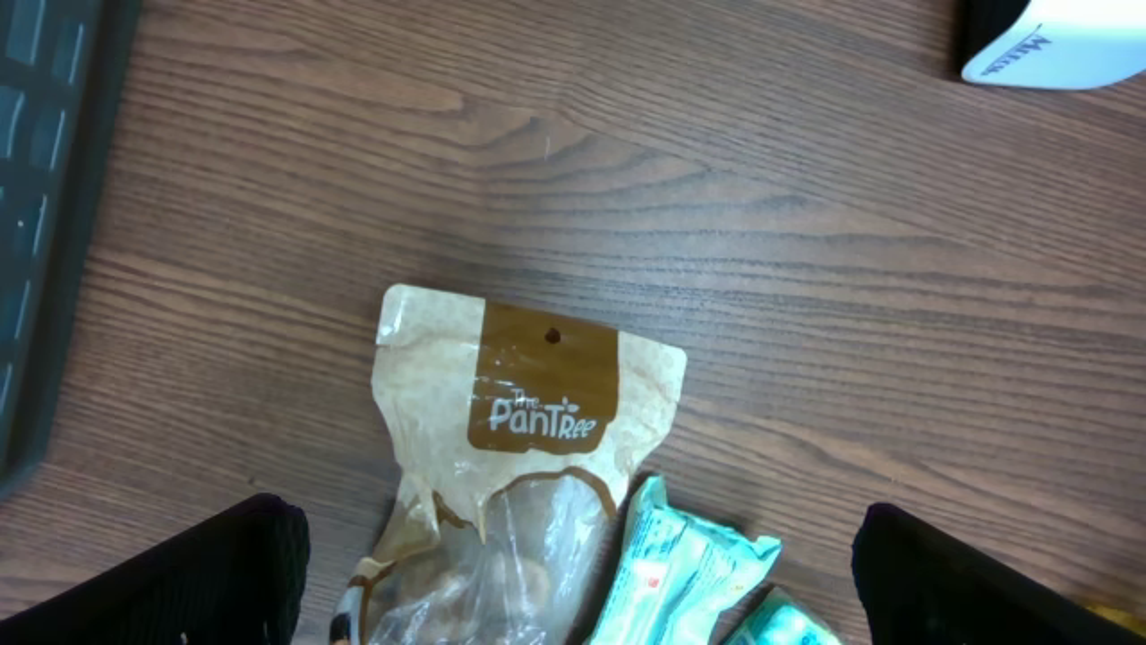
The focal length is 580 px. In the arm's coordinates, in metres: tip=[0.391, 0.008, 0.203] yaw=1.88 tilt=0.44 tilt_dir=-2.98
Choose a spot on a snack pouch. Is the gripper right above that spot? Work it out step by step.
Snack pouch: at (527, 395)
Going straight down, the gripper lands at: (545, 395)
Error right in the picture ≈ -0.007 m
Error up in the picture ≈ 0.000 m
Picture right, in the arm's axes = (cos(yaw), sin(yaw)) = (cos(1.88), sin(1.88)) = (-0.304, 0.953)
Picture up, in the arm's axes = (-sin(yaw), cos(yaw)) = (-0.953, -0.304)
Move = error right × picture right + error up × picture up = -0.007 × (-0.304, 0.953) + 0.000 × (-0.953, -0.304) = (0.002, -0.007) m
New position = tip + move = (0.391, 0.008) + (0.002, -0.007) = (0.393, 0.001) m
Length of the move = √(0.002² + (-0.007)²) = 0.007 m
Lined up (within 0.02 m)? 0.007 < 0.02, so yes
